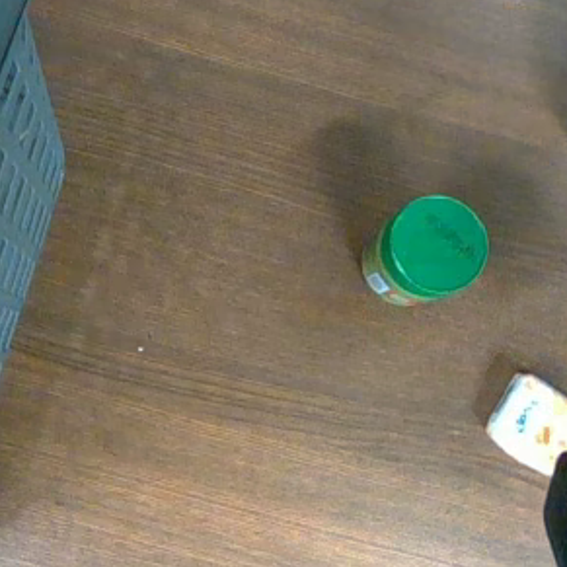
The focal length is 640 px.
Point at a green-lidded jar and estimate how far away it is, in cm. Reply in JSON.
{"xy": [425, 256], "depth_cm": 42.0}
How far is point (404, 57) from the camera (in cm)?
53.6
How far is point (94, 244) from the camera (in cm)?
49.5
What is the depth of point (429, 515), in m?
0.474
